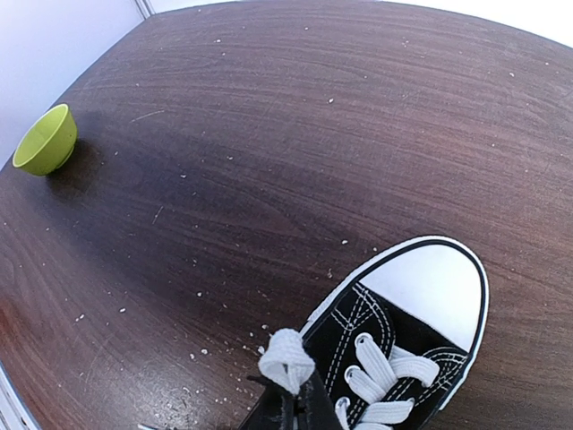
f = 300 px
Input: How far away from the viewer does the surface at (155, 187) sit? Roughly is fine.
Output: Maybe 27 centimeters.
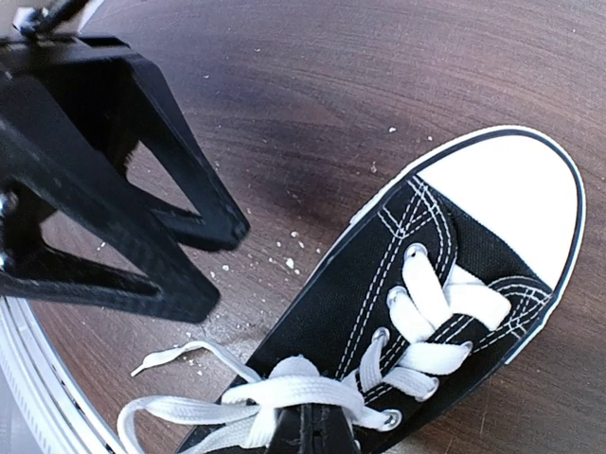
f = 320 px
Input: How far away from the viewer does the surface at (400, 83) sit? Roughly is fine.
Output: Maybe 17 centimeters.
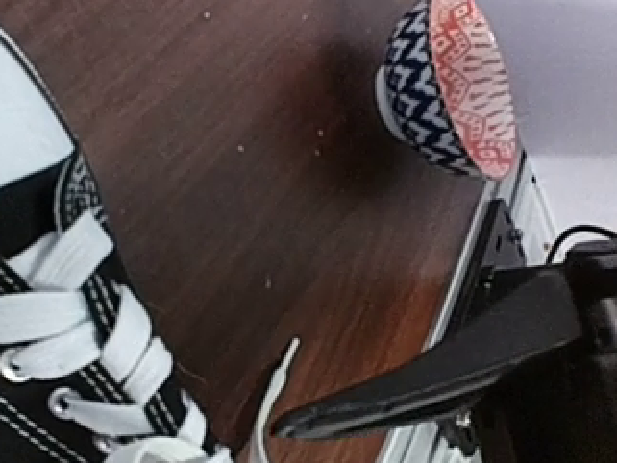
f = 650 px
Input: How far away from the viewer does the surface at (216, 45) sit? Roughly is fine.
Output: Maybe 27 centimeters.
